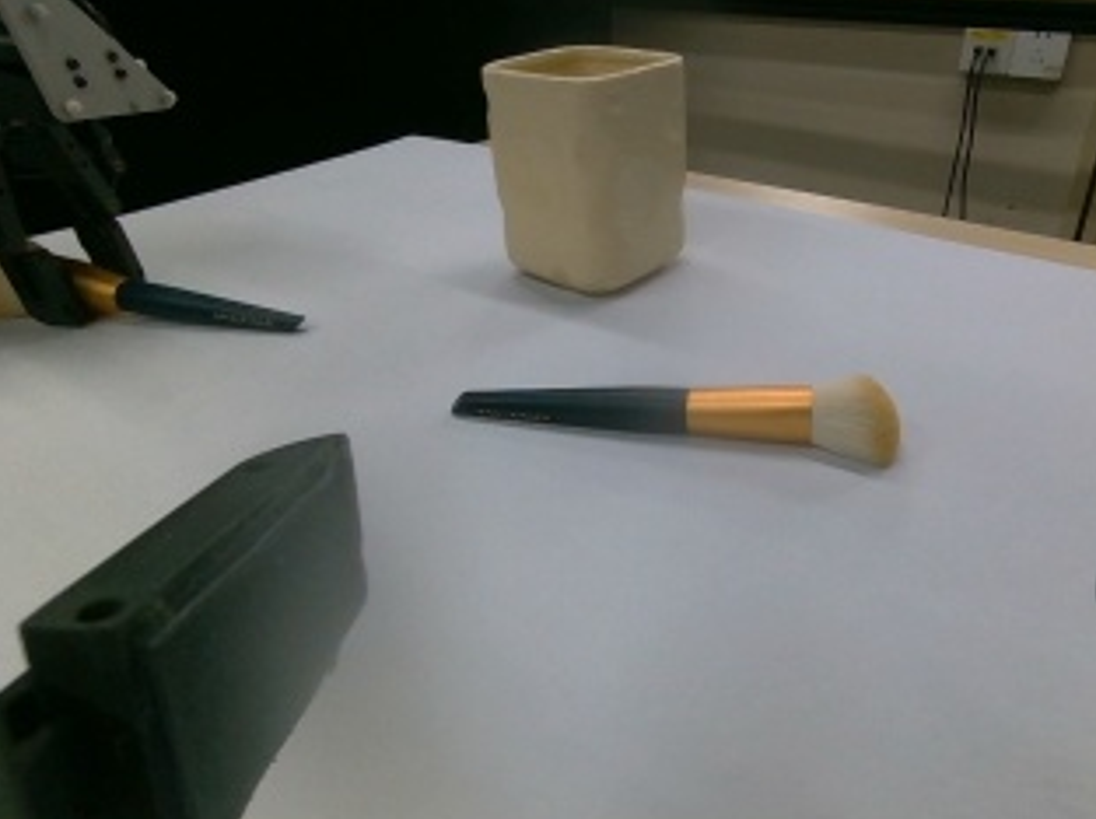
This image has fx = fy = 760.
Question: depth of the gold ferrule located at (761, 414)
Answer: About 11.1in.

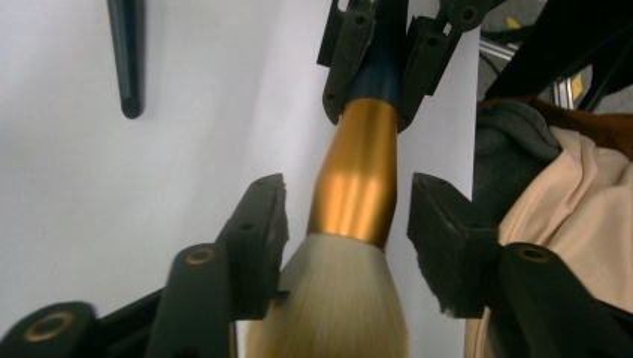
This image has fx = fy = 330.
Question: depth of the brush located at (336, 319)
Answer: About 2.5in.

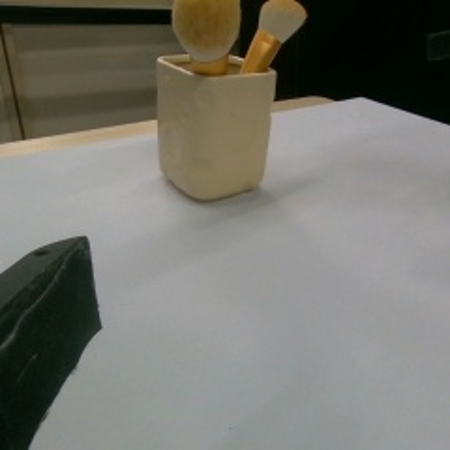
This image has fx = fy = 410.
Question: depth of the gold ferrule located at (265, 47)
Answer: About 12.8in.

